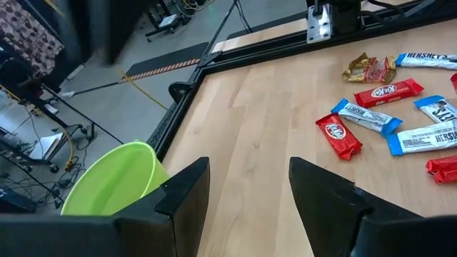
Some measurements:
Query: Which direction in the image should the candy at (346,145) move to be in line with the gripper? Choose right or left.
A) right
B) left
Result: B
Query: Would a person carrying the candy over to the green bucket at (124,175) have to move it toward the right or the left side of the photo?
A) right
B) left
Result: B
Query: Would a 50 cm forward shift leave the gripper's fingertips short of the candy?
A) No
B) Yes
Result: A
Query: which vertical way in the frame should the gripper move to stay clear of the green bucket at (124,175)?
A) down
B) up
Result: B
